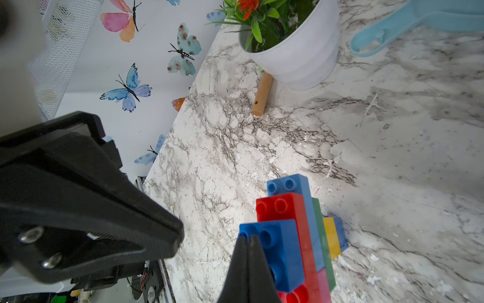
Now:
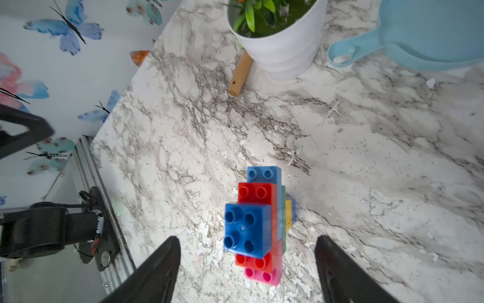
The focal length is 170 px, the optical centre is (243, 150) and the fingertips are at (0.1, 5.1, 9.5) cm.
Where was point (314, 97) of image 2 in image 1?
[345, 97]
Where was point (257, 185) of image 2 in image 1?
[275, 197]
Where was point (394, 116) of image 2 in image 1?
[463, 93]
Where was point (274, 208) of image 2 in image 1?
[302, 224]
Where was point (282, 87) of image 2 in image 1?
[307, 95]
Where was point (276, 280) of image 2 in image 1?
out of view
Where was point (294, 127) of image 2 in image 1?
[327, 134]
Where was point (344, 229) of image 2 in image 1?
[424, 257]
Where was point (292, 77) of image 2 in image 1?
[315, 83]
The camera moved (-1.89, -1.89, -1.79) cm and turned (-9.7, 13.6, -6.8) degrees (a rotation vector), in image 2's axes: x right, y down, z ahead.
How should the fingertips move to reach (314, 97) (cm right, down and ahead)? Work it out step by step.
Match in image 1: (345, 97)
Lens distortion: small
With the camera's turn undone = (345, 97) rotated by (9.7, -13.6, 6.8) degrees = (307, 81)
Shift in y = 81 - 97 = -16 px
Pixels from centre = 81 - 150 = -69 px
Depth = (focal length · move down - pixels from centre · move ahead) / shift = (170 · (-1.89) - (-69) · (-1.79)) / (-16) = (-321.3 - 123.51) / (-16) = -444.81 / (-16) = 27.8 cm
Right of the camera ≈ 11.7 cm
Down from the camera ≈ -8.1 cm
Offset = (right, down, depth) - fingertips = (11.7, -8.1, 27.8) - (0.1, 5.1, 9.5) = (11.6, -13.2, 18.3) cm
Between the fingers? no
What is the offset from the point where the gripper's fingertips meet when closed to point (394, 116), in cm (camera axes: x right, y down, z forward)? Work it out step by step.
Match in image 1: (463, 93)
Lens distortion: small
With the camera's turn undone = (463, 93) rotated by (9.7, -13.6, 6.8) degrees = (392, 97)
Shift in y = 97 - 116 = -19 px
Pixels from centre = 97 - 150 = -53 px
Depth = (focal length · move down - pixels from centre · move ahead) / shift = (170 · (-1.89) - (-53) · (-1.79)) / (-19) = (-321.3 - 94.87) / (-19) = -416.17 / (-19) = 21.9 cm
Right of the camera ≈ 19.6 cm
Down from the camera ≈ -4.2 cm
Offset = (right, down, depth) - fingertips = (19.6, -4.2, 21.9) - (0.1, 5.1, 9.5) = (19.5, -9.3, 12.4) cm
Between the fingers? no
